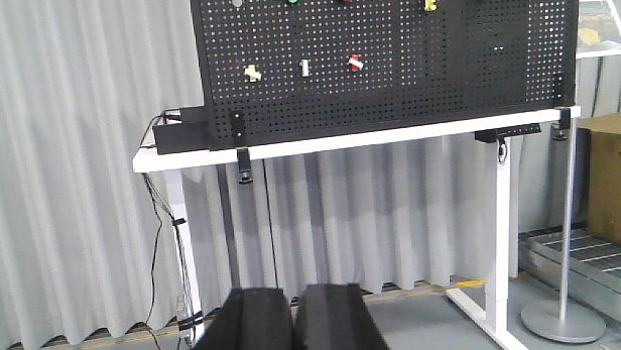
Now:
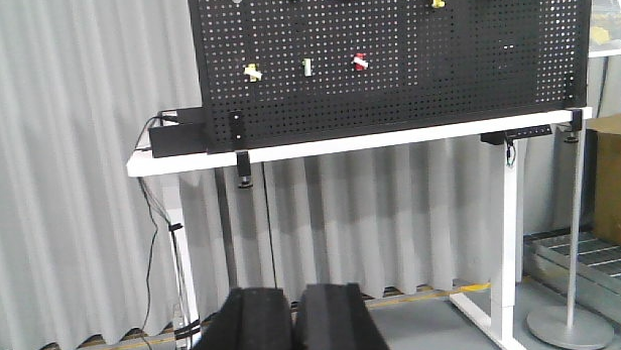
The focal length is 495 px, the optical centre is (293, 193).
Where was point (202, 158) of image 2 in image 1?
[204, 155]
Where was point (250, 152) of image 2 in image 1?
[250, 149]
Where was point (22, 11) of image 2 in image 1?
[31, 14]
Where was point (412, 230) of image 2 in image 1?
[410, 226]
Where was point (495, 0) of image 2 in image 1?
[485, 3]
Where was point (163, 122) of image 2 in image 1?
[167, 121]
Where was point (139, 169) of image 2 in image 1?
[144, 166]
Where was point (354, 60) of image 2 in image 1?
[349, 60]
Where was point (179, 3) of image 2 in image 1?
[183, 6]
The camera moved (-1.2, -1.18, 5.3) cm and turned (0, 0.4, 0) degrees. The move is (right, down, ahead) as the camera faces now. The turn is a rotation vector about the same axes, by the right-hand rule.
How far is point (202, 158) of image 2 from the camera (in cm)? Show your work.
Same point in image 1: (204, 155)
Lens distortion: small
Corrected for the turn = (204, 155) rotated by (0, -0.4, 0) degrees = (200, 155)
Shift in y = 155 - 158 = -3 px, too small to triangulate
Estimated depth ~ 113.2 cm
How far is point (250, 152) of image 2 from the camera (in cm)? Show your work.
Same point in image 1: (250, 149)
Lens distortion: small
Corrected for the turn = (250, 149) rotated by (0, -0.4, 0) degrees = (247, 149)
Shift in x = 247 - 250 = -3 px, too small to triangulate
Estimated depth ~ 114.6 cm
